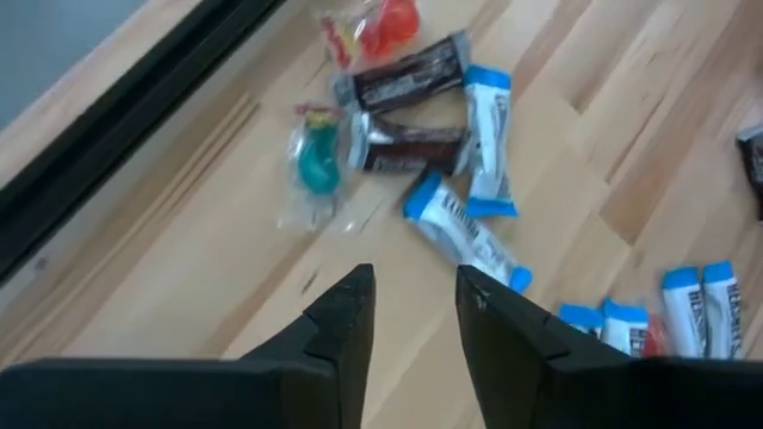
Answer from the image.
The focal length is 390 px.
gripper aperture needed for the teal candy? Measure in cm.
Around 2.0 centimeters.

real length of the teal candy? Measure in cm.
Around 3.5 centimeters.

